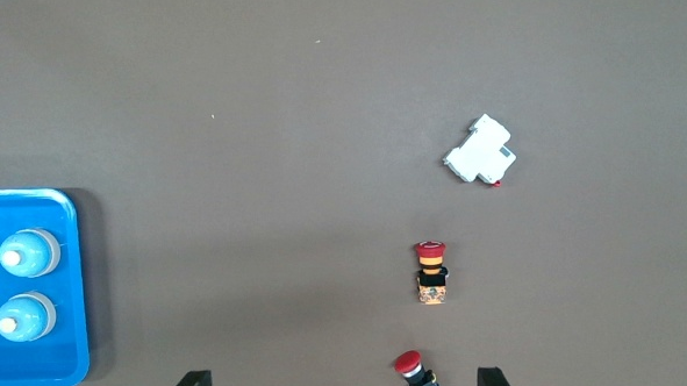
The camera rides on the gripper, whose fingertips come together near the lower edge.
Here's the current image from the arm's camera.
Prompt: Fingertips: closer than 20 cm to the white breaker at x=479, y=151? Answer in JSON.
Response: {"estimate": false}

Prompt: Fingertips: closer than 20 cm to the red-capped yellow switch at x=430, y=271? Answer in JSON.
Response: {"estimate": false}

